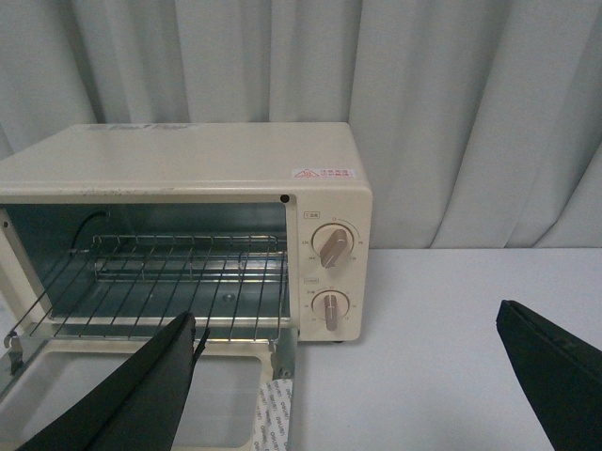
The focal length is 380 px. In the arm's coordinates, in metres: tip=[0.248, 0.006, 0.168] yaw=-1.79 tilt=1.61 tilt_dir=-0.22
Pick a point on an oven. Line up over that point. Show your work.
Oven: pixel (235, 225)
Going straight down, the gripper lands: below the picture
Offset right in the picture: about -0.100 m
Offset up in the picture: about 0.369 m
Picture right, in the arm's axes = (cos(yaw), sin(yaw)) = (cos(-1.79), sin(-1.79)) = (-0.217, -0.976)
Picture up, in the arm's axes = (-sin(yaw), cos(yaw)) = (0.976, -0.217)
Move = offset right * picture right + offset up * picture up = -0.100 * (-0.217, -0.976) + 0.369 * (0.976, -0.217) = (0.382, 0.018) m
New position = tip + move = (0.248, 0.006) + (0.382, 0.018) = (0.630, 0.024) m
Distance to move = sqrt(0.382^2 + 0.018^2) = 0.382 m
Lined up already (within 0.02 m)? 0.382 >= 0.02, so no
